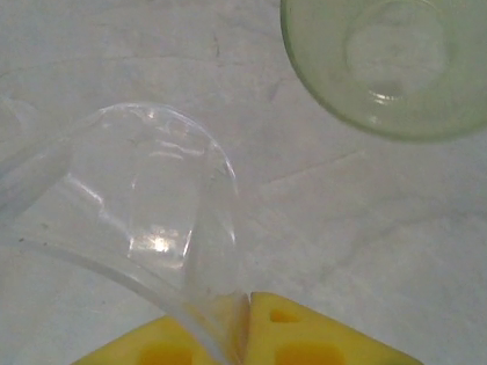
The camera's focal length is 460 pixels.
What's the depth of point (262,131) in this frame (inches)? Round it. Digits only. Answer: 10
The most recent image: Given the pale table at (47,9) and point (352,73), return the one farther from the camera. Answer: pale table at (47,9)
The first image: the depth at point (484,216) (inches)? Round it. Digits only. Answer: 9
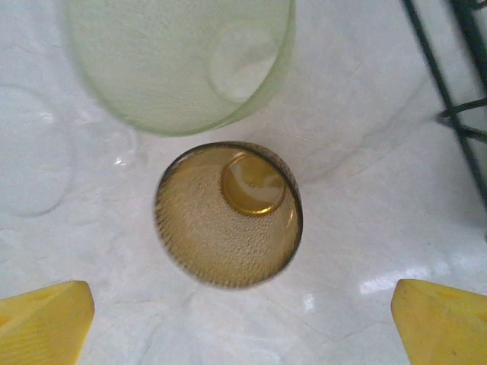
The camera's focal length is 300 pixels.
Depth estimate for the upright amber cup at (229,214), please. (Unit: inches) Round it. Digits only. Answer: 8
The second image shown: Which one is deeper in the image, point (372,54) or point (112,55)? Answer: point (112,55)
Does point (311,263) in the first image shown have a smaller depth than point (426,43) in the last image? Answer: no
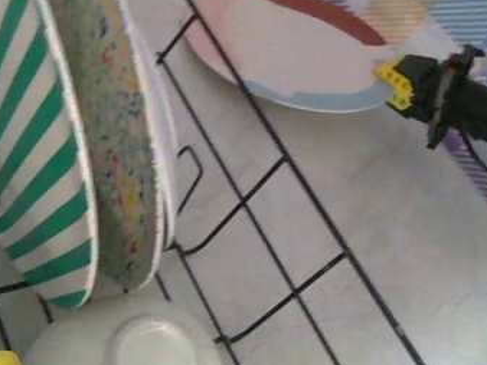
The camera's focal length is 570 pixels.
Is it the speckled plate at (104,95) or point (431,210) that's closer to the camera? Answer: speckled plate at (104,95)
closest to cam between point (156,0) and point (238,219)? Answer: point (238,219)
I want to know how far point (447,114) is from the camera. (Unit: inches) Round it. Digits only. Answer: 23
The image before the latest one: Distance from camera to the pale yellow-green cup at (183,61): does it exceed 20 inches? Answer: no
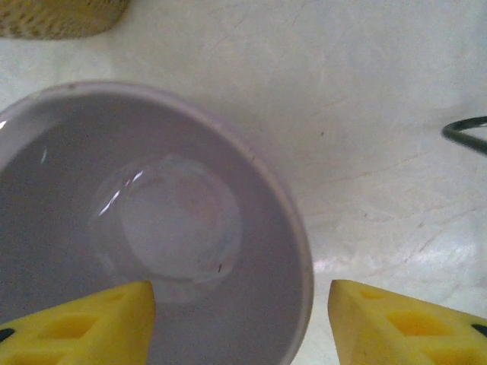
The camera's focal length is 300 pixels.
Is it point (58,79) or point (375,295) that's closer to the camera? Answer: point (375,295)
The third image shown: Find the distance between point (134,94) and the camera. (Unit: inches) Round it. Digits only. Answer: 10
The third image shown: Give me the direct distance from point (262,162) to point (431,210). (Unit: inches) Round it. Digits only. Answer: 9
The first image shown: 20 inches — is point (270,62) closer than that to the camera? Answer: yes
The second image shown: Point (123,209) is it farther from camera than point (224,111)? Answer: yes
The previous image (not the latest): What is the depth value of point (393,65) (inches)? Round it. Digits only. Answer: 24
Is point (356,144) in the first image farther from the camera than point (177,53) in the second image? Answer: yes
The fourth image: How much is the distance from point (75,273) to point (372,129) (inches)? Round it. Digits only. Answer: 6
